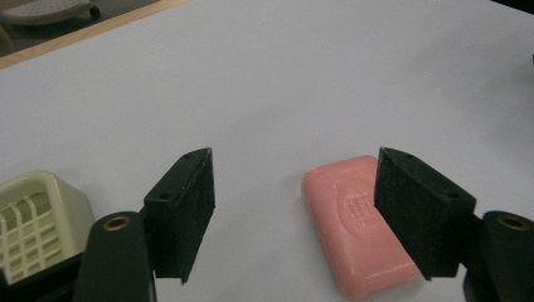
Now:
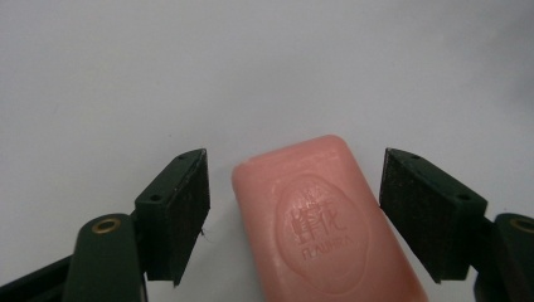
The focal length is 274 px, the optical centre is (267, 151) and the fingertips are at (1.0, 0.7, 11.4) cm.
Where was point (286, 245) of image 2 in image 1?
[346, 219]
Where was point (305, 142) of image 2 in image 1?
[352, 159]
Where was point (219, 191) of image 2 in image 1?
[287, 192]
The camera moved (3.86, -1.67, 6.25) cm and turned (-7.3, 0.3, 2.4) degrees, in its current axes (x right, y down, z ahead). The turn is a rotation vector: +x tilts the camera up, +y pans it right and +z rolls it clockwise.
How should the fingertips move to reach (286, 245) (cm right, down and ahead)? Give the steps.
Match in image 1: (346, 219)
Lens distortion: small
With the camera's turn undone = (346, 219) rotated by (7.3, -0.3, -2.4) degrees = (345, 180)
Shift in y = 180 − 245 = -65 px
Pixels from centre = 180 − 151 = 29 px
Depth = (focal length × move down − pixels from centre × move ahead) ÷ shift = (274 × (-1.67) − 29 × 6.25) ÷ (-65) = (-457.58 − 181.25) ÷ (-65) = -638.83 ÷ (-65) = 9.8 cm
Right of the camera = (x − centre x) × depth ÷ focal length = (286 − 267) × 9.8 ÷ 274 = 0.7 cm
Down from the camera = (y − centre y) × depth ÷ focal length = (245 − 151) × 9.8 ÷ 274 = 3.4 cm
From the fingertips = (right, down, depth) − fingertips = (0.7, 3.4, 9.8) − (1.0, 0.7, 11.4) = (-0.3, 2.7, -1.6) cm
Between the fingers? no
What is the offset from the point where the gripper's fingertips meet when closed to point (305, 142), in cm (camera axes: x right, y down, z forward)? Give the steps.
Match in image 1: (352, 159)
Lens distortion: small
With the camera's turn undone = (352, 159) rotated by (7.3, -0.3, -2.4) degrees = (350, 120)
Shift in x = 350 − 305 = 45 px
Pixels from centre = 350 − 267 = 83 px
Depth = (focal length × move right − pixels from centre × move ahead) ÷ shift = (274 × 3.86 − 83 × 6.25) ÷ 45 = (1057.64 − 518.75) ÷ 45 = 538.89 ÷ 45 = 12.0 cm
Right of the camera = (x − centre x) × depth ÷ focal length = (305 − 267) × 12.0 ÷ 274 = 1.7 cm
Down from the camera = (y − centre y) × depth ÷ focal length = (142 − 151) × 12.0 ÷ 274 = -0.4 cm
From the fingertips = (right, down, depth) − fingertips = (1.7, -0.4, 12.0) − (1.0, 0.7, 11.4) = (0.7, -1.1, 0.6) cm
Between the fingers? maybe
